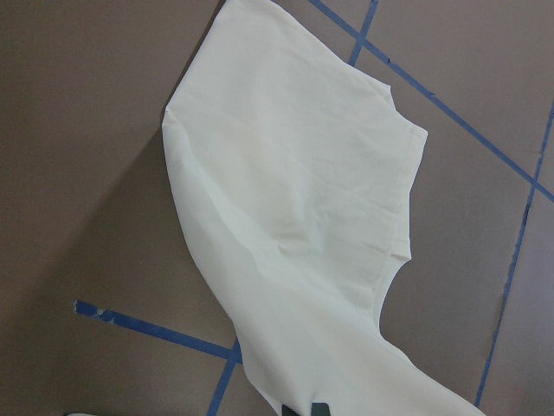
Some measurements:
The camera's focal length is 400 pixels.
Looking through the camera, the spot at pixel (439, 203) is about 55.2 cm away.
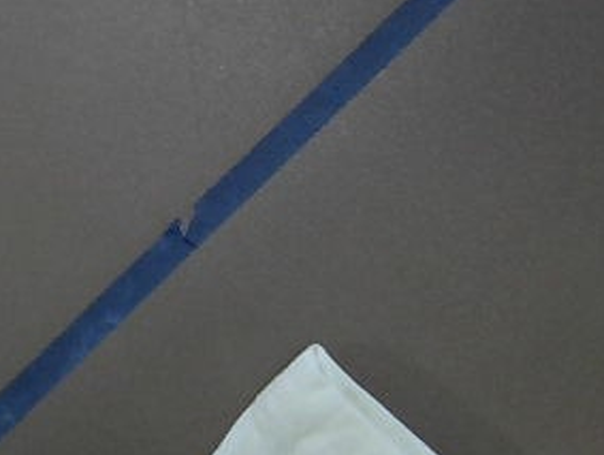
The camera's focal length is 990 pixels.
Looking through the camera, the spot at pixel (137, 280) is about 26.5 cm away.
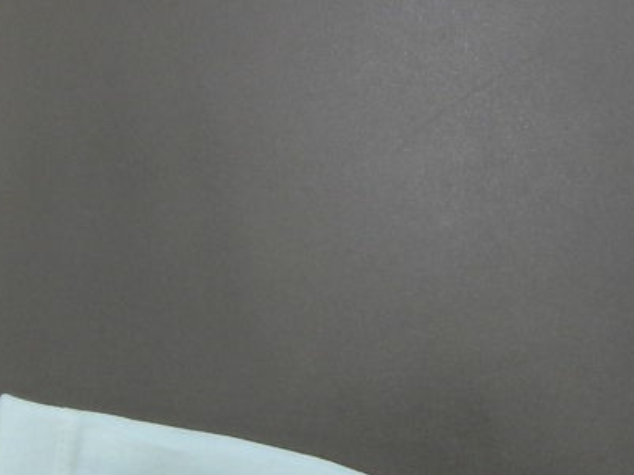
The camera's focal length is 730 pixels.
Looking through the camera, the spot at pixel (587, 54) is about 29.6 cm away.
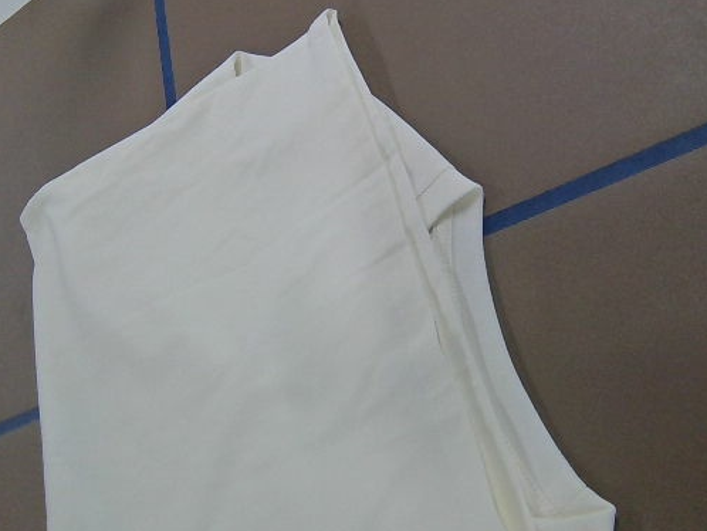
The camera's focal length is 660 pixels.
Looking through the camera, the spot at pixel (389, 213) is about 37.1 cm away.
